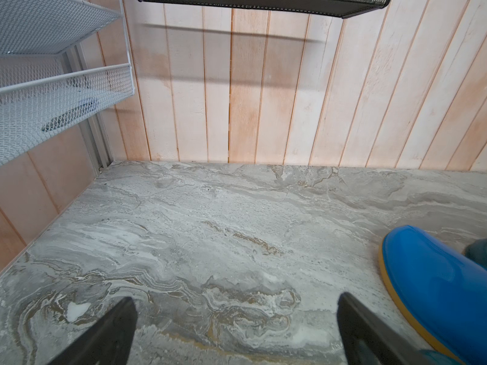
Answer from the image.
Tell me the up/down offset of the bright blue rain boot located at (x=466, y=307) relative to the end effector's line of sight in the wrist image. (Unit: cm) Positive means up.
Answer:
-7.9
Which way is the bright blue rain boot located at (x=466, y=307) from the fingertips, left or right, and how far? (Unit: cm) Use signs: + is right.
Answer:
+20.0
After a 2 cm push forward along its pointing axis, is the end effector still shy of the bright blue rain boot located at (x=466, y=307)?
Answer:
yes
